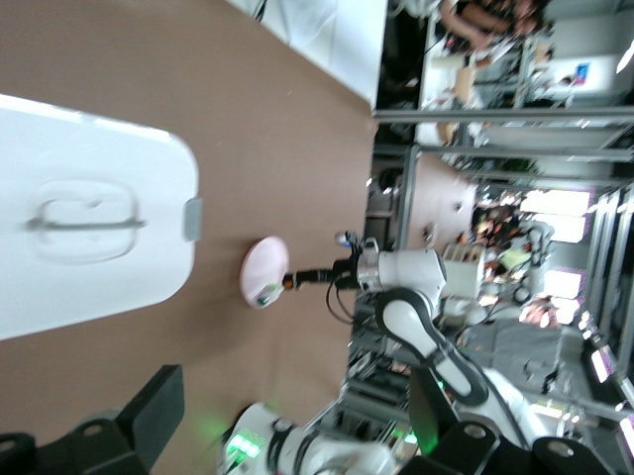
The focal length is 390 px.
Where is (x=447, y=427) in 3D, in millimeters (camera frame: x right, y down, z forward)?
(37, 55, 112)

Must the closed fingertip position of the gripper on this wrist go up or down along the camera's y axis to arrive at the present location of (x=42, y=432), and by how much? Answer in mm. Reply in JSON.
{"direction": "down", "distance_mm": 222}

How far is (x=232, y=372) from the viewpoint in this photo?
933 mm

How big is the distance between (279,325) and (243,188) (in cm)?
42.2

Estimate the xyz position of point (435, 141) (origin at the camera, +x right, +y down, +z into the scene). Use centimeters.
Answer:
(67.0, -58.7, 222.9)

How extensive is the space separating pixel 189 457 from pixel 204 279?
0.41m

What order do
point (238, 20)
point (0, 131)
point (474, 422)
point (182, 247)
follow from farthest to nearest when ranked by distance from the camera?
point (238, 20) → point (182, 247) → point (0, 131) → point (474, 422)

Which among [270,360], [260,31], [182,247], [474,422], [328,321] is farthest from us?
[328,321]

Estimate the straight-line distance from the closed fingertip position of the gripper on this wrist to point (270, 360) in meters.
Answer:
0.96

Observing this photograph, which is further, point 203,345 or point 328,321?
point 328,321

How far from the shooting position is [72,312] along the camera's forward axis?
1.436ft

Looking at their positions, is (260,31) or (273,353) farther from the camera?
(273,353)

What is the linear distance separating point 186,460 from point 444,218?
2290mm

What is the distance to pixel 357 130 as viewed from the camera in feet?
4.36

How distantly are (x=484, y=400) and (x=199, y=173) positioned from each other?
66.9 cm

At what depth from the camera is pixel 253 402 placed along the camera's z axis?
3.366 ft

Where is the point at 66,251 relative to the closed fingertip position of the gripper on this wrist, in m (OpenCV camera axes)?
(-0.271, -0.051, 0.258)

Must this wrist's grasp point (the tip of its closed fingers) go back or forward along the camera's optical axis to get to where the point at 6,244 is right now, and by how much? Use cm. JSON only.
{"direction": "forward", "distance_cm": 20.7}

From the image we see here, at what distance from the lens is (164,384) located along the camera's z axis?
0.438ft

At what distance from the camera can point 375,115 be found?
1.43 metres

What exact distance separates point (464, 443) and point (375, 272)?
609mm

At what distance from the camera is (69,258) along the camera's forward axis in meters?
0.42

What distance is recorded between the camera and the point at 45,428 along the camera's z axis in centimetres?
57.2

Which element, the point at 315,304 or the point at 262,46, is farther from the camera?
the point at 315,304

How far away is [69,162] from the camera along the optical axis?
16.22 inches

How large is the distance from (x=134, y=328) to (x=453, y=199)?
260.5 centimetres

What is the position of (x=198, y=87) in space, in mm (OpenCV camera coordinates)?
(-230, -292, 722)
